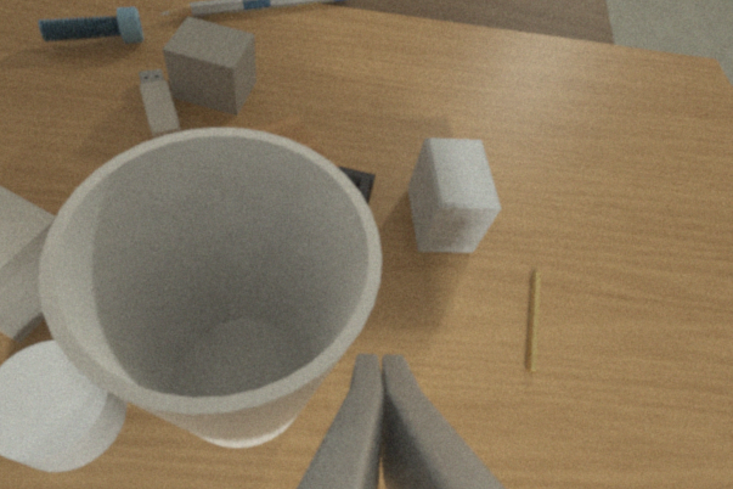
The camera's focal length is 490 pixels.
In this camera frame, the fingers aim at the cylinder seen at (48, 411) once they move down.
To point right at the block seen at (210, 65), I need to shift 74 millimetres left and 102 millimetres up.
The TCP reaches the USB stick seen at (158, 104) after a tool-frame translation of 104 millimetres left, 85 millimetres up and 142 millimetres forward.
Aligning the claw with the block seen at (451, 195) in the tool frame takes 35 millimetres right and 44 millimetres up.
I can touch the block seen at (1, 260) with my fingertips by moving 122 millimetres left, 26 millimetres up and 42 millimetres forward.
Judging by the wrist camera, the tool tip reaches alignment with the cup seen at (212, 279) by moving up.
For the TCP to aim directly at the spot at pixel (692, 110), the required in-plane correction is 213 millimetres right and 87 millimetres up.
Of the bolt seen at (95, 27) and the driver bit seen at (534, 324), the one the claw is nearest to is the driver bit.
